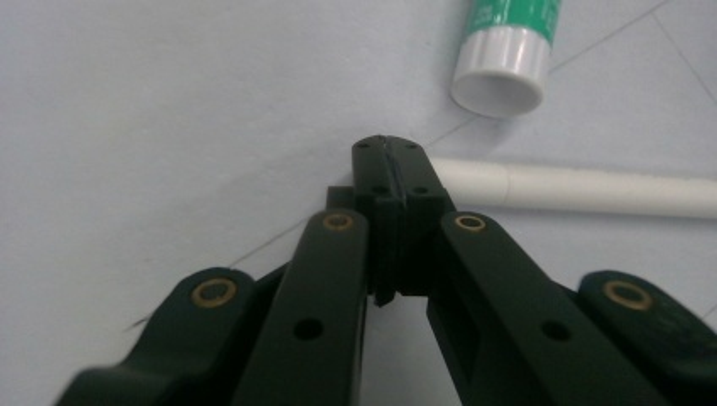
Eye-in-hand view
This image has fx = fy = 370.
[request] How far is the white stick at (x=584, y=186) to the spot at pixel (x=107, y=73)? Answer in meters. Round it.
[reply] 0.14 m
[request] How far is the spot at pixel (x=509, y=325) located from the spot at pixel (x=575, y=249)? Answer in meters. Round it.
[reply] 0.08 m
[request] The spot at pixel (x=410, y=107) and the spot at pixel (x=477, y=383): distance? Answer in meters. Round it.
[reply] 0.08 m
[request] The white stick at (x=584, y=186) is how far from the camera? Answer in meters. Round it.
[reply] 0.11 m
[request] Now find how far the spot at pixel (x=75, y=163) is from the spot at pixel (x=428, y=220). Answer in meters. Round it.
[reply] 0.10 m
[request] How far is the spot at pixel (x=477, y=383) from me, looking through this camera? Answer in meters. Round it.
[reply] 0.06 m
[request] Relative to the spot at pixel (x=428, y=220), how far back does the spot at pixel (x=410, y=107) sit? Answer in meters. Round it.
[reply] 0.04 m
